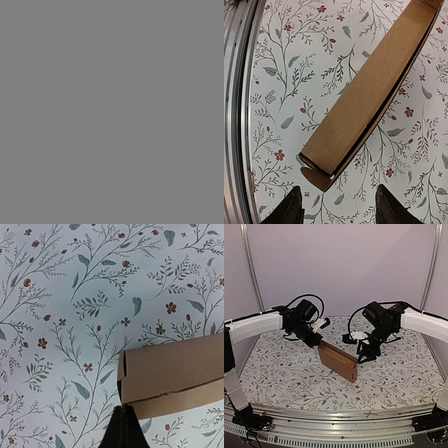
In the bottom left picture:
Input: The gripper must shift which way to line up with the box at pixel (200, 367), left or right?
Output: The answer is right.
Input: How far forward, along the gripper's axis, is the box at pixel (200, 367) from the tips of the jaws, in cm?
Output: It's 2.7cm.
